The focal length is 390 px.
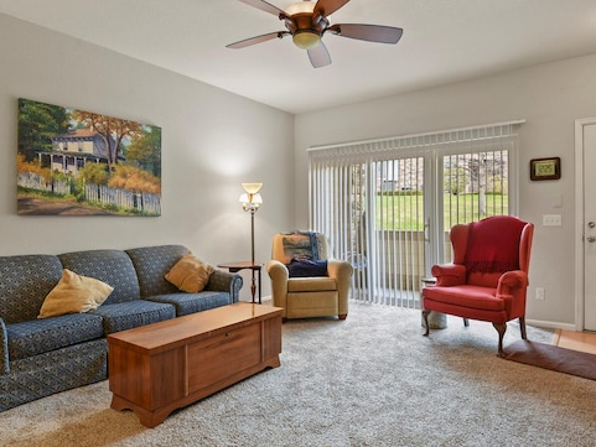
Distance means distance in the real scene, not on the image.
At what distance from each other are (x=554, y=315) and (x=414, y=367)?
1936mm

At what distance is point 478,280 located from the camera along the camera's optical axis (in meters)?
3.62

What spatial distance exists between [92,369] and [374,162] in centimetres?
367

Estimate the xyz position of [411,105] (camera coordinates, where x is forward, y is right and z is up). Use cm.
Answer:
(468, 139, 143)

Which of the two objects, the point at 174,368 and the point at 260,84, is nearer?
the point at 174,368

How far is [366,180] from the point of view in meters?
5.02

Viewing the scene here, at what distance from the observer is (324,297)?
4.22 meters

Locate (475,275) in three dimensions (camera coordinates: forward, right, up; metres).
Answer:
(3.66, 1.69, -0.49)

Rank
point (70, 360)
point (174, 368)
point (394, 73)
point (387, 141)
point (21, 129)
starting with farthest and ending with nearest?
point (387, 141)
point (394, 73)
point (21, 129)
point (70, 360)
point (174, 368)

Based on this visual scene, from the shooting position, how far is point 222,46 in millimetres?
3513

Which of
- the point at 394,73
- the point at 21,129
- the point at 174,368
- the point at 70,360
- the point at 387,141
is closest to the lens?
the point at 174,368

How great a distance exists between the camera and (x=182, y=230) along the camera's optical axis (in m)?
4.32

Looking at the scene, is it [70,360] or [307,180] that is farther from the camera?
[307,180]

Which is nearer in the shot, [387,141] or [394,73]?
[394,73]

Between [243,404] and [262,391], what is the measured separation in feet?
0.61

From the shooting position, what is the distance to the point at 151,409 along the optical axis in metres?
2.15

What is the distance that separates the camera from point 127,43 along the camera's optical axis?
11.6 feet

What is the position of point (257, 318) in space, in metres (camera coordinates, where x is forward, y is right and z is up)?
(2.77, -0.28, -0.66)

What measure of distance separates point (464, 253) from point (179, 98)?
335 centimetres

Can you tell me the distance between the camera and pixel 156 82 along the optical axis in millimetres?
4054

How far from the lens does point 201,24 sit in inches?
122

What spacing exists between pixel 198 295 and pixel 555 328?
3.41 metres

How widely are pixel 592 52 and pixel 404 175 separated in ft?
7.04
